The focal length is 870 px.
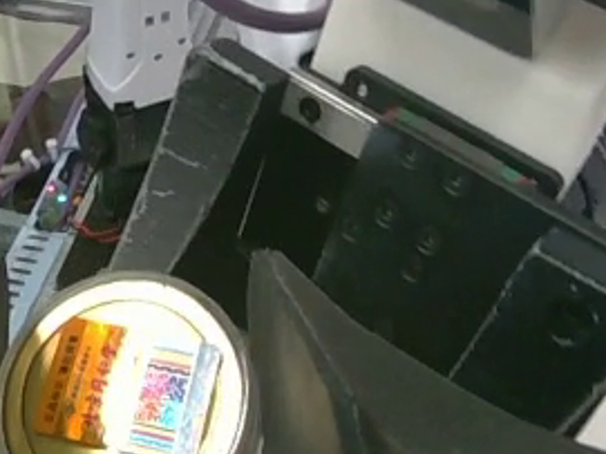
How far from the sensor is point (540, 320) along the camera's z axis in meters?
0.156

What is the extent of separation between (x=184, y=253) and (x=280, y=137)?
0.036 meters

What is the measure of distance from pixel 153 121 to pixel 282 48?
0.927 ft

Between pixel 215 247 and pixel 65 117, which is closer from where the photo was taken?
pixel 215 247

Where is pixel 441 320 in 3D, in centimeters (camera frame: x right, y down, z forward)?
(2.7, 1.8, 18.3)

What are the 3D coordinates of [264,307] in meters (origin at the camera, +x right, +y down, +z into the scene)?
(-0.006, 0.011, 0.128)

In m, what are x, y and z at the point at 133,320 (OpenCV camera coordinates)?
(-0.025, 0.014, 0.129)

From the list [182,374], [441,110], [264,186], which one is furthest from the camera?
[264,186]

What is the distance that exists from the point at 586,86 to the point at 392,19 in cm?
4.0

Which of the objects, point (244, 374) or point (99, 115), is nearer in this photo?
point (244, 374)

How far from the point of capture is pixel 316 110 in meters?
0.190

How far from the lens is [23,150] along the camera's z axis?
0.697 meters

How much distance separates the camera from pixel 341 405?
0.281 feet

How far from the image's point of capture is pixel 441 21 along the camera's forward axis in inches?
6.92

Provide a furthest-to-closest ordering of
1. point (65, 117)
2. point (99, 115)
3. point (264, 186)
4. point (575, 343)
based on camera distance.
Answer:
1. point (65, 117)
2. point (99, 115)
3. point (264, 186)
4. point (575, 343)

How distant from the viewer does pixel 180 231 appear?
0.602ft

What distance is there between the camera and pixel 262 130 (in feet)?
0.613

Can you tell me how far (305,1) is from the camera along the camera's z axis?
31.3cm

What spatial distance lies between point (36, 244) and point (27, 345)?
54.2 cm

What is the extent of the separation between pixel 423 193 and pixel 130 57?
0.389 metres

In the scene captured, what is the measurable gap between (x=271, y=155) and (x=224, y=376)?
86 millimetres

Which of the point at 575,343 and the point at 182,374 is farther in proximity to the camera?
the point at 575,343

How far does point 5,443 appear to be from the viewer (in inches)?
4.75
